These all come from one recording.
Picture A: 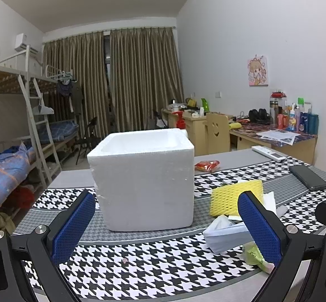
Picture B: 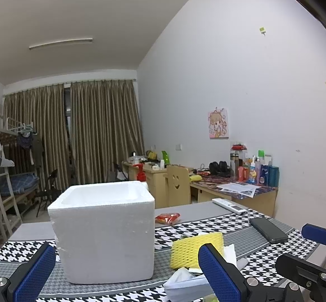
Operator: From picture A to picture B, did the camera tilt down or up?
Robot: Up
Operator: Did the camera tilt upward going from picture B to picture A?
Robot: No
